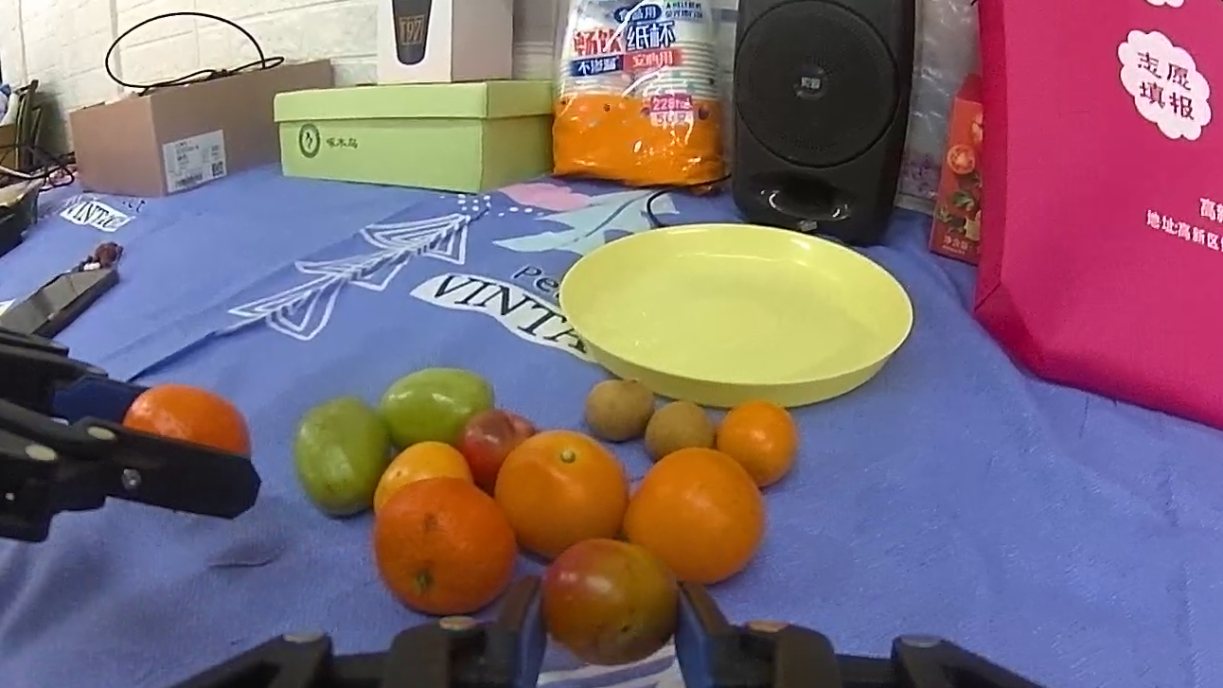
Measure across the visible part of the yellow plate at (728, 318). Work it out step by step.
Physical span ~ 18.6 cm
Opposite edges: (566, 316), (912, 316)
Apparent span = 912 - 566 = 346 px
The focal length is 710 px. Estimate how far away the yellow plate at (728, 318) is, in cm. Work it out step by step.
Distance = focal length * physical span / apparent span = 710 * 18.6 / 346 = 38.2 cm
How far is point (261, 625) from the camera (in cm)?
20.3
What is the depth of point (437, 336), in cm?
37.0
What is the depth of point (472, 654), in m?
0.09
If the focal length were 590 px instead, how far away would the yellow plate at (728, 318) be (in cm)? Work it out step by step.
Distance = focal length * physical span / apparent span = 590 * 18.6 / 346 = 31.7 cm
